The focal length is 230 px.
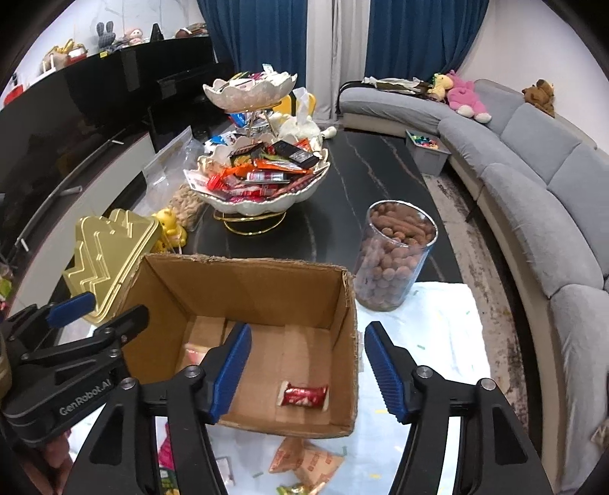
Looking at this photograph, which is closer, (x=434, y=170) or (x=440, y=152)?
(x=440, y=152)

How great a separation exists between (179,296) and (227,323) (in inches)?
3.26

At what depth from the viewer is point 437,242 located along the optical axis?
1.511 feet

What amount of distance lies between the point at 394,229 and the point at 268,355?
254 mm

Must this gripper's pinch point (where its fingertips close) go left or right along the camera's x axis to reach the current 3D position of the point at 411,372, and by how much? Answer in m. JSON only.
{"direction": "right", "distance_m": 0.040}

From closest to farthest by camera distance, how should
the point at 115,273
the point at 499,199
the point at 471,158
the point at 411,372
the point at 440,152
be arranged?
1. the point at 411,372
2. the point at 115,273
3. the point at 499,199
4. the point at 471,158
5. the point at 440,152

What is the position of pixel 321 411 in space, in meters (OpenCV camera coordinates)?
(0.017, 0.191, 0.258)

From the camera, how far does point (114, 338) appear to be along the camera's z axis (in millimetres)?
96

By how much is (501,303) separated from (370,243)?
96.1cm

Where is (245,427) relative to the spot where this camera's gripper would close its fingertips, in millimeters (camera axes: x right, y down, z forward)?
(-45, 78, 0)

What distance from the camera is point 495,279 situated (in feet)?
2.848

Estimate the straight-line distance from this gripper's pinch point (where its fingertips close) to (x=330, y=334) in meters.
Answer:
0.206

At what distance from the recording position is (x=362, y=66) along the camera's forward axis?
66.74 inches

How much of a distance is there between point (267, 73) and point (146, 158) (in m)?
1.297

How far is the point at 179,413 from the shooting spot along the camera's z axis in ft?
0.181

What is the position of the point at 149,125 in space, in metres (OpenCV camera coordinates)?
(-1.118, -0.963, 1.155)

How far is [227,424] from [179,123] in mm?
2062

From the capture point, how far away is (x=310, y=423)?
24.7 cm

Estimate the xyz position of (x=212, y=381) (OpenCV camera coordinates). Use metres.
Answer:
(-0.036, 0.045, 0.075)

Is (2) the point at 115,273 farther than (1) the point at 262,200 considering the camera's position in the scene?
No

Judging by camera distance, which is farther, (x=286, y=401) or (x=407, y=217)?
(x=407, y=217)

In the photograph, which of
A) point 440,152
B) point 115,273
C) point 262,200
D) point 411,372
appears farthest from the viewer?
point 440,152

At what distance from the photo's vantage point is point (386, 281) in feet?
1.012

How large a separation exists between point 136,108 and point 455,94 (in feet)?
8.491

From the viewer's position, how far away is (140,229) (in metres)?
0.311

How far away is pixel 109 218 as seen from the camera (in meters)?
0.271

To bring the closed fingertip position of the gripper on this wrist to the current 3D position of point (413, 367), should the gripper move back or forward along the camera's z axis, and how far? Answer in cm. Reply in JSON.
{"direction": "back", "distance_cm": 4.7}
